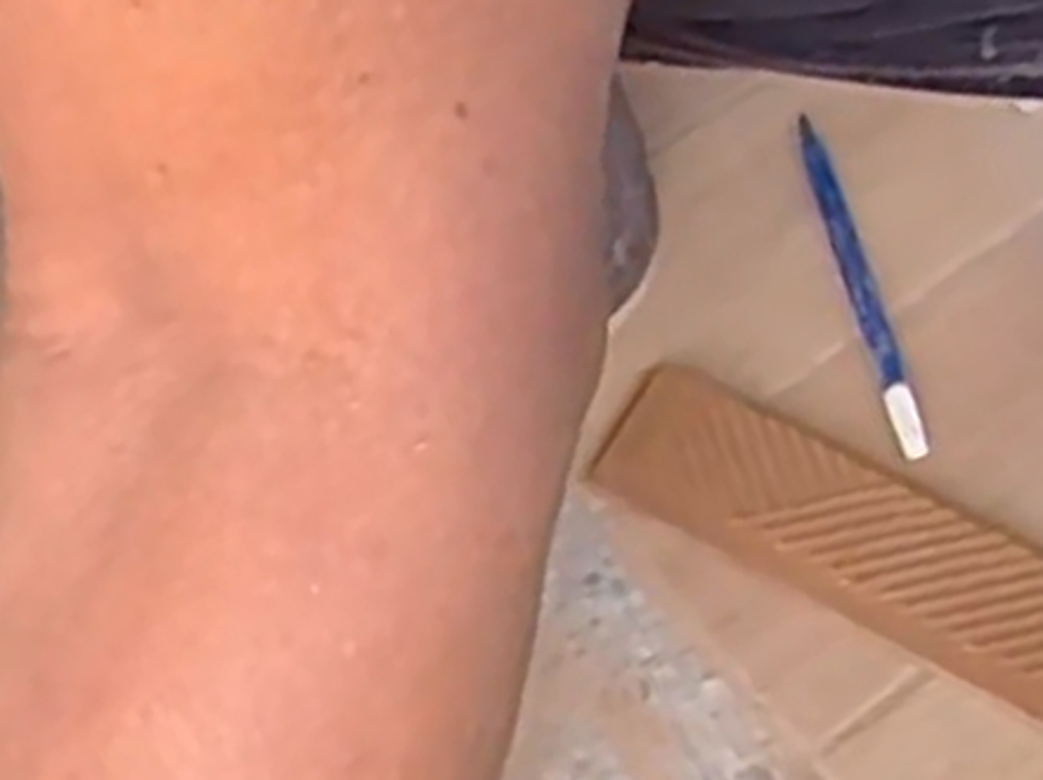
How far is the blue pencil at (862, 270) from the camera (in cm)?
60.5
